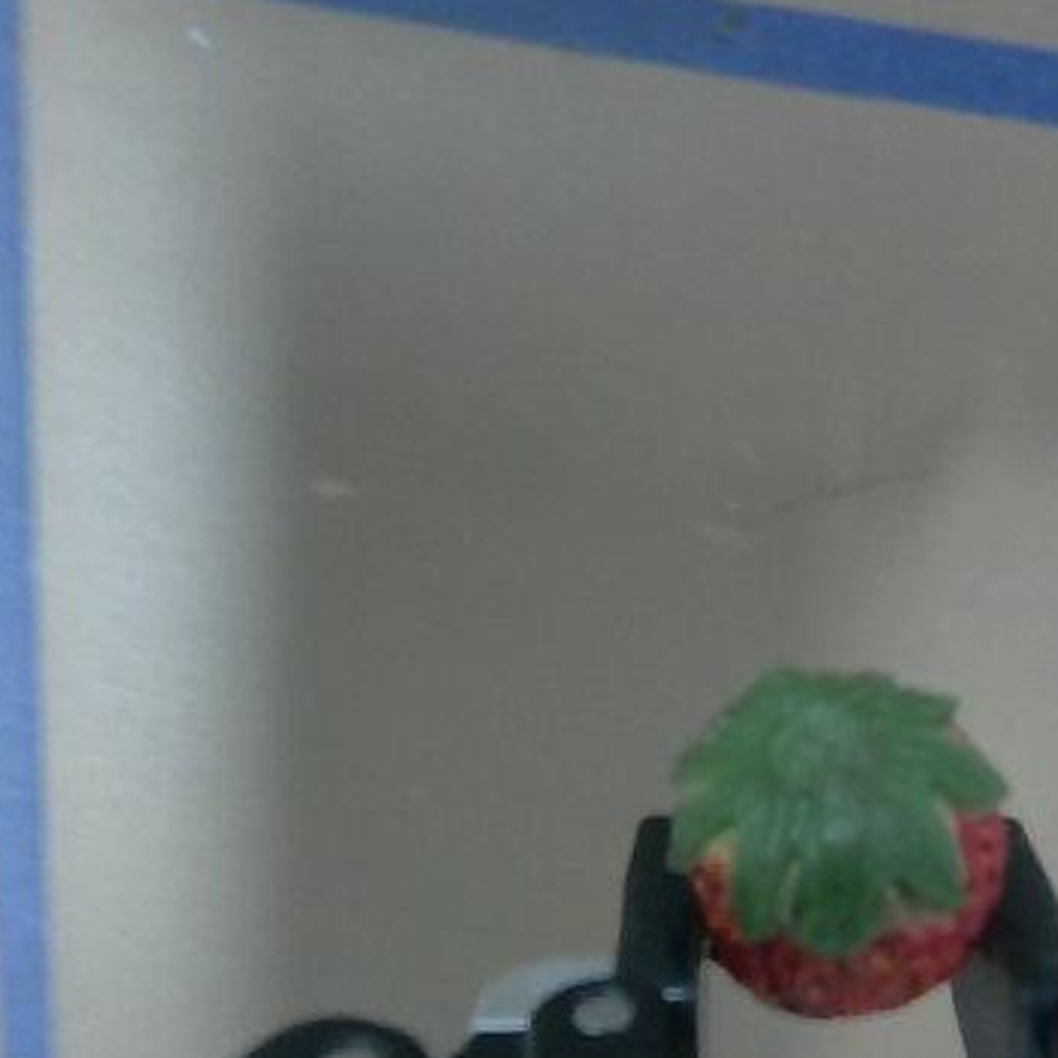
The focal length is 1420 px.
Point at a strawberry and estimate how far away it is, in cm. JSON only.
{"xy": [838, 826], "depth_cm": 13.2}
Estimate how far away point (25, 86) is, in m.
0.20
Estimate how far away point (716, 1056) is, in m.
0.26
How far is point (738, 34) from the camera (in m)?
0.20
